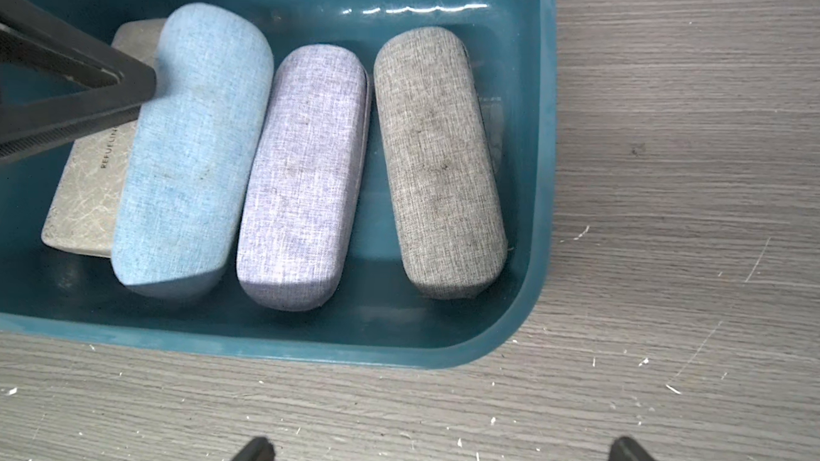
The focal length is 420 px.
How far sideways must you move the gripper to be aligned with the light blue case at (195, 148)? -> About 5.7 in to the left, I think.
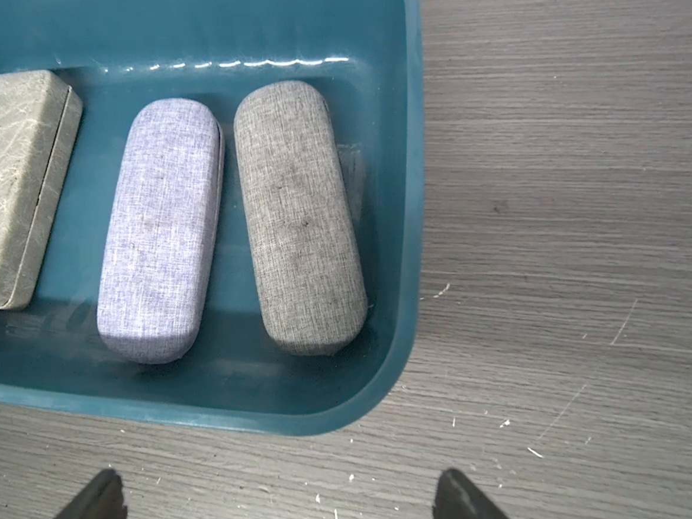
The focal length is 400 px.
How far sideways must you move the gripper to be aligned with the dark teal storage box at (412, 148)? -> About 2.0 in to the right, I think.
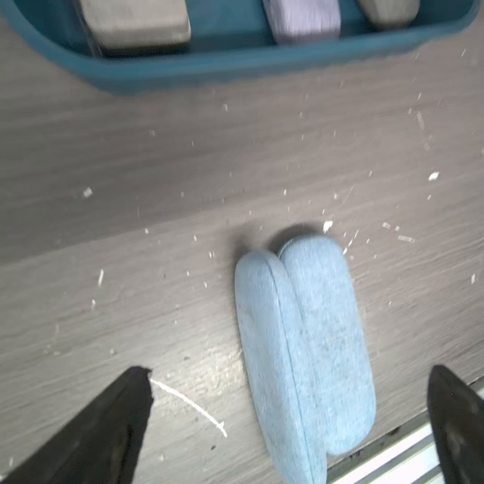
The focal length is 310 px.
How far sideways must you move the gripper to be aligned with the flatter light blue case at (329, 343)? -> About 1.6 in to the right, I think.
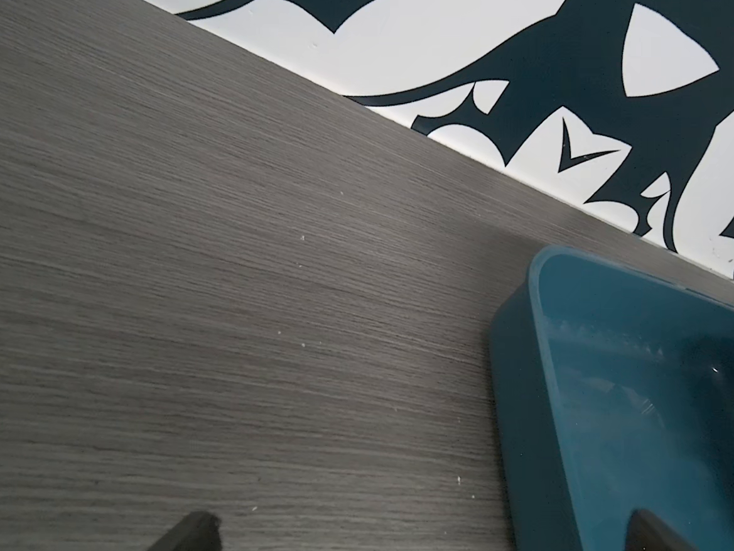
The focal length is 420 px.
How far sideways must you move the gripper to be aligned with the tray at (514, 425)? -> About 2.6 in to the right, I think.
